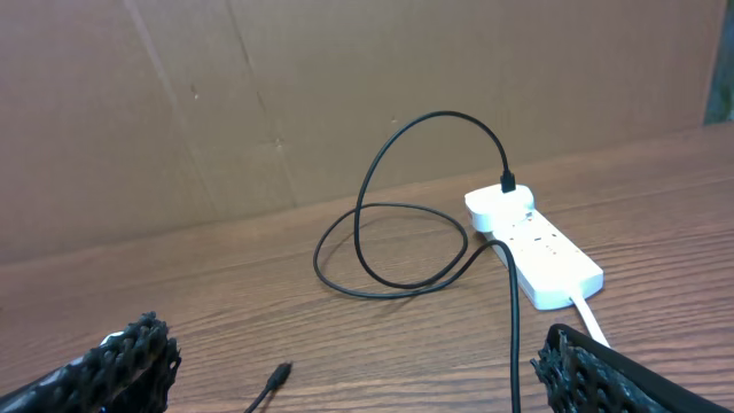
Between the surface at x=607, y=202 and the surface at x=568, y=348, what's closest to the camera?
=> The surface at x=568, y=348
how far the surface at x=555, y=84 from the surface at x=406, y=380
=> About 47.1 centimetres
Order the surface at x=555, y=84 and the surface at x=406, y=380 by distance to the camera: which is closest?
=> The surface at x=406, y=380
Tell me if the surface at x=350, y=227 is beyond 30 centimetres from the camera. (Y/N)
=> Y
What's the z-distance of the surface at x=41, y=185 from the camera?
=> About 66.4 centimetres
